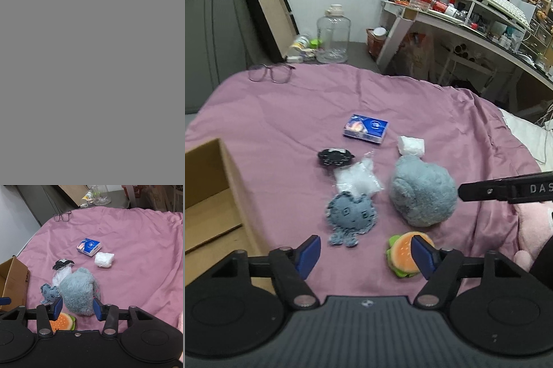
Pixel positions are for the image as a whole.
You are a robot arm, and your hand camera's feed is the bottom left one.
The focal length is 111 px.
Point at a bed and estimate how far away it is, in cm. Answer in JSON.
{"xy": [141, 246], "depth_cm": 27.6}
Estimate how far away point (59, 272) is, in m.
0.302
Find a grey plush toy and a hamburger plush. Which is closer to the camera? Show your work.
Grey plush toy: at (78, 291), depth: about 19.1 cm
Hamburger plush: at (63, 322), depth: about 21.3 cm
Compare the depths: 19.1 < 21.3
Closer to the camera: grey plush toy
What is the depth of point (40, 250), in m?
0.468
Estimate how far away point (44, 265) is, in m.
0.395
